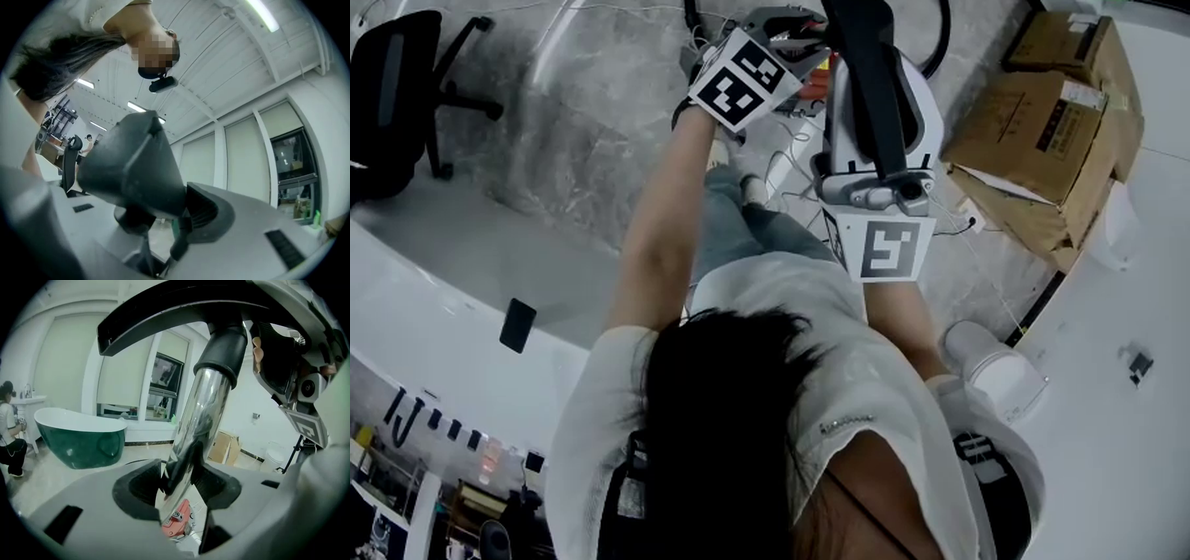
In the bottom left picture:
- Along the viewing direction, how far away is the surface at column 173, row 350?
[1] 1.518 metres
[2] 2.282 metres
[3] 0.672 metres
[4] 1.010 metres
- [1]
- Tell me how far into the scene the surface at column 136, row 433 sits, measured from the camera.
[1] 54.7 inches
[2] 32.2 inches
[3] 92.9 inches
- [1]
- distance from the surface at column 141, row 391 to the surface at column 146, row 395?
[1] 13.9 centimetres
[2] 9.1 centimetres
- [1]
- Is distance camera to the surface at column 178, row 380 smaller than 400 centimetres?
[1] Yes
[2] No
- [1]
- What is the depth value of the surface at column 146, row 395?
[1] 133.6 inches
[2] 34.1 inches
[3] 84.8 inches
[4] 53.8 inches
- [4]
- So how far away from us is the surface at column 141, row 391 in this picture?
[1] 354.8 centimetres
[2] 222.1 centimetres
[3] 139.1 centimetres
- [3]
